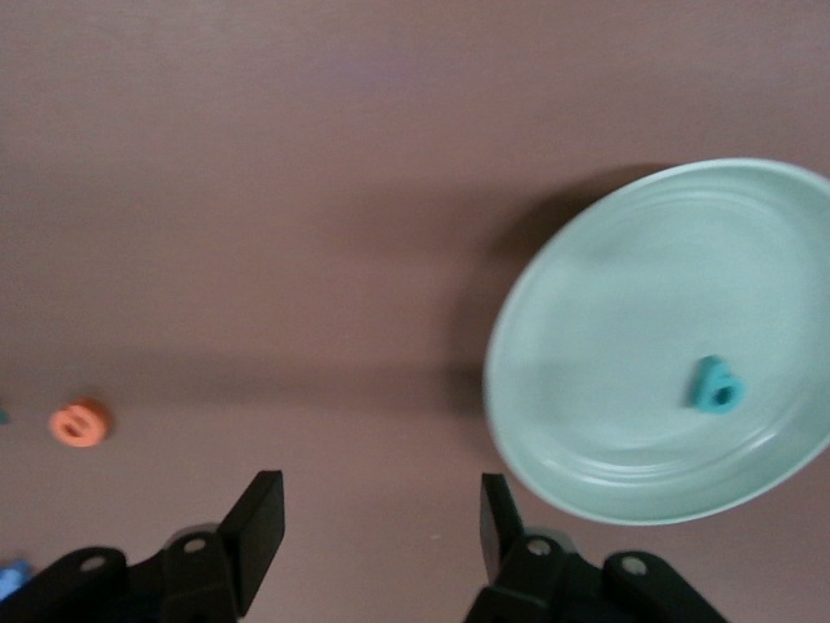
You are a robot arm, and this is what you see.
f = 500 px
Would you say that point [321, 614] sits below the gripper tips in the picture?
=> yes
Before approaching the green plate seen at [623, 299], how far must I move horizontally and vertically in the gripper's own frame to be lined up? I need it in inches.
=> right 4.5, up 2.2
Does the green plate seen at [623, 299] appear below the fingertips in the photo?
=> no
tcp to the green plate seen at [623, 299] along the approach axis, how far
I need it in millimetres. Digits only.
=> 96
